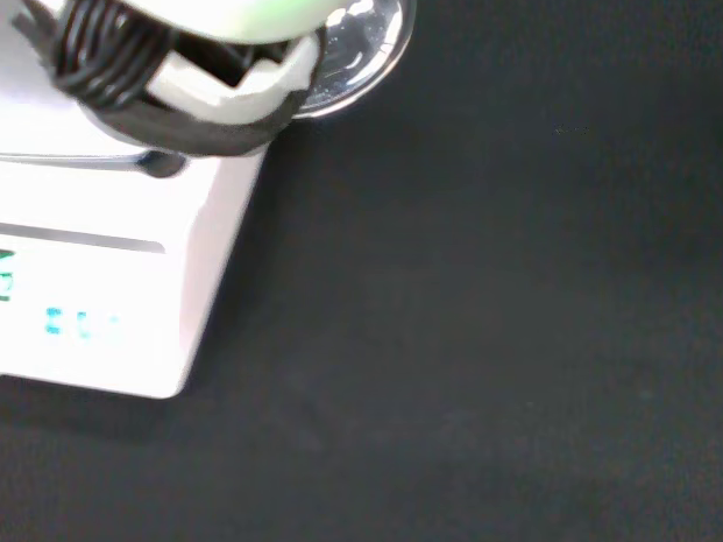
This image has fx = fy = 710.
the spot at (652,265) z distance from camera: 37.1 centimetres.
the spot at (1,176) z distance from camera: 35.2 centimetres.
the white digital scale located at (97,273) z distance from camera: 33.6 centimetres.
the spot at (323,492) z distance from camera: 32.4 centimetres.
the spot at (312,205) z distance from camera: 41.1 centimetres.
